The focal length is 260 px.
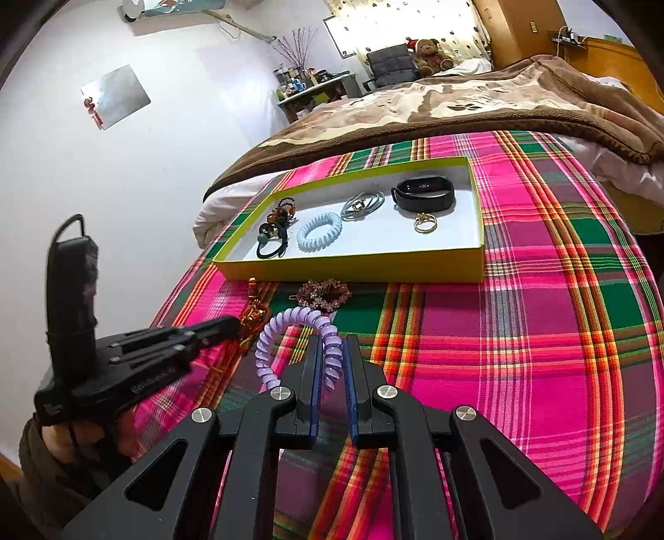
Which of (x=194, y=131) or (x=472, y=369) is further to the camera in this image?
(x=194, y=131)

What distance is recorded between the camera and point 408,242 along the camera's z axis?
21.5 centimetres

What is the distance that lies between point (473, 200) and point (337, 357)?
8.13 inches

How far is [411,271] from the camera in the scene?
0.177 m

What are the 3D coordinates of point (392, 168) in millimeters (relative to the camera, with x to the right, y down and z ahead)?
(73, -127, 271)

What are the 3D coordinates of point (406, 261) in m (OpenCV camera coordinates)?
(0.052, -0.012, 0.170)

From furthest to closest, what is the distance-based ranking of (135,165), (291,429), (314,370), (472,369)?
(135,165) > (472,369) > (314,370) > (291,429)

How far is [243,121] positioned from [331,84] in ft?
3.217

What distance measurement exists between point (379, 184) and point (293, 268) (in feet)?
0.502

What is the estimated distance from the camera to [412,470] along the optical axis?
0.043 meters

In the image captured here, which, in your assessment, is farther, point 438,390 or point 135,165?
point 135,165

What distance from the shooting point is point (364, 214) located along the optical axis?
27.2 cm

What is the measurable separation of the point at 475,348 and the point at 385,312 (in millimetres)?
69

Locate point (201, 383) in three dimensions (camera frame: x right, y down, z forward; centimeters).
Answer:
(-11.8, 9.6, 19.9)

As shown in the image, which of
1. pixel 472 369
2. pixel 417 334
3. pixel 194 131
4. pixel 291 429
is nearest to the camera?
pixel 291 429

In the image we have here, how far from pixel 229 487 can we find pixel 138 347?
18.1 centimetres

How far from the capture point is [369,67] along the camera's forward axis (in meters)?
1.855

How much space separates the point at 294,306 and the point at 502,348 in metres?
0.167

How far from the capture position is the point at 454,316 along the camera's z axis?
0.498 feet

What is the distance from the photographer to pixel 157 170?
46.86 inches

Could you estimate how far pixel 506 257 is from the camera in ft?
0.529

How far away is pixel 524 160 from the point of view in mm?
226

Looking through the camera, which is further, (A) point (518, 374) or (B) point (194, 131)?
(B) point (194, 131)
